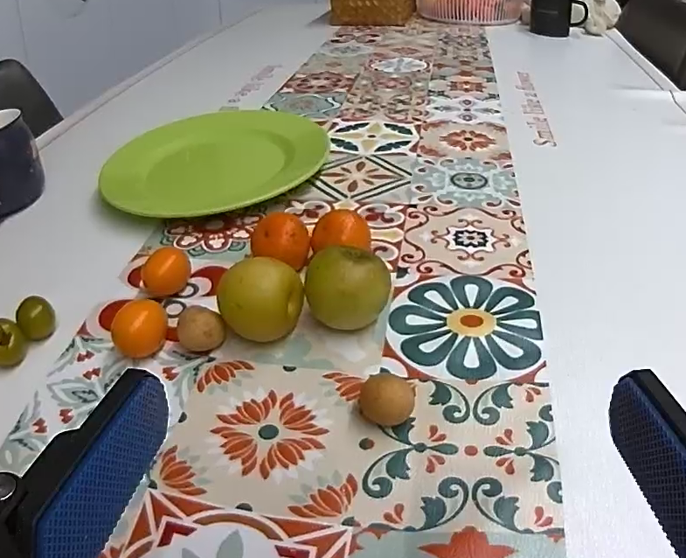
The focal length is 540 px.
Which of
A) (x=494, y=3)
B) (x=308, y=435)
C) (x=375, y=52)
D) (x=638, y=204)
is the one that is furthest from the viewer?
(x=494, y=3)

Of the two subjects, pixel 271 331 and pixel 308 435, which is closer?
pixel 308 435

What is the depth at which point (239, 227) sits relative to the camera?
1.376ft

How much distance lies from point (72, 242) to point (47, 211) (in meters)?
0.082

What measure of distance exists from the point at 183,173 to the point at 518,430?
0.378m

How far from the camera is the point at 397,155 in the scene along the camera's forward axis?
505mm

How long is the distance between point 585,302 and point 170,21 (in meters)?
1.821

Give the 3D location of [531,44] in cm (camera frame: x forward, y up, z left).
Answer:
(86.5, 42.0, -33.9)

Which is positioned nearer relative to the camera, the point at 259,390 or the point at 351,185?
the point at 259,390

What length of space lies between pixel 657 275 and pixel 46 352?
0.418m

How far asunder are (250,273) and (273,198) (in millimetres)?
171

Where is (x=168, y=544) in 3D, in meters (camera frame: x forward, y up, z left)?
(0.214, -0.121, 0.080)

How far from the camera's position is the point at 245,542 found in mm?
215

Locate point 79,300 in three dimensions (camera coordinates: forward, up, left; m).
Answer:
(0.355, -0.020, 0.188)

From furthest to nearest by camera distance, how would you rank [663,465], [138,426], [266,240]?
[266,240]
[138,426]
[663,465]

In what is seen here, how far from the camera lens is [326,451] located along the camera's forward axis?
25.4 centimetres

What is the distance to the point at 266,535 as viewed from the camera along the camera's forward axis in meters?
0.218

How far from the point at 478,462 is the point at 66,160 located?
538 millimetres

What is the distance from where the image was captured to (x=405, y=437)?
0.842ft

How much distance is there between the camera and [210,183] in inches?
18.64

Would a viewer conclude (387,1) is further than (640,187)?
Yes

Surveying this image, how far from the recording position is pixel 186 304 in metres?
0.347

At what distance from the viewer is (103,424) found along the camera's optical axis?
91mm
